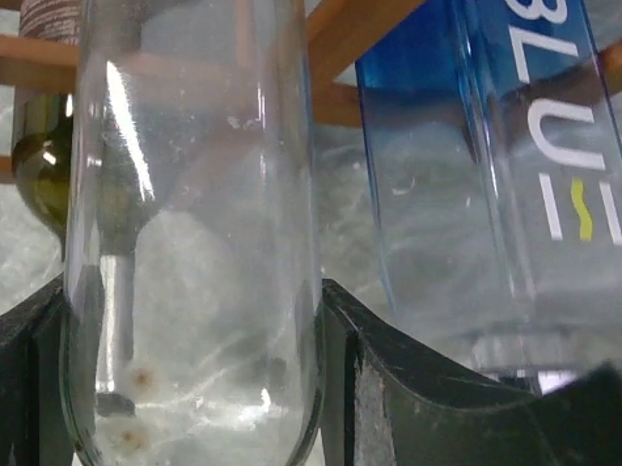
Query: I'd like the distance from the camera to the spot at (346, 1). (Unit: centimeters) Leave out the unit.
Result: 15.5
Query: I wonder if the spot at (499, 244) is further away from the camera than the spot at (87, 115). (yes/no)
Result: Yes.
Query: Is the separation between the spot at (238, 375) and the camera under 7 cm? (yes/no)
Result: No.
